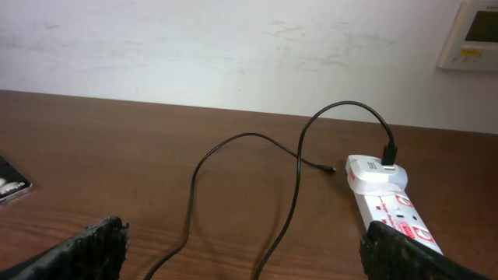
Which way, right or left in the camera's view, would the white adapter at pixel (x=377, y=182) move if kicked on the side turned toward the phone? right
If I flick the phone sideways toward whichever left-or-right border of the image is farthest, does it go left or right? right
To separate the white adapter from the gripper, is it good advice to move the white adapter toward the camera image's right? yes
